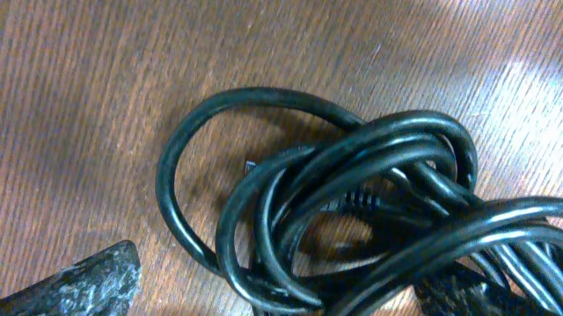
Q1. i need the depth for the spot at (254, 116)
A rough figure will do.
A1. Depth: 10 centimetres.

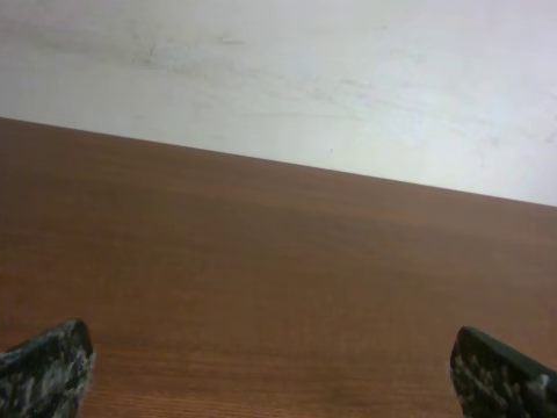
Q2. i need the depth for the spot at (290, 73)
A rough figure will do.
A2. Depth: 56 centimetres.

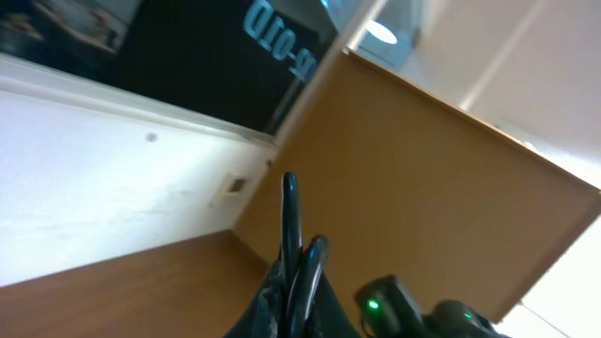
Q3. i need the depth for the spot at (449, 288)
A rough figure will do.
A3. Depth: 91 centimetres.

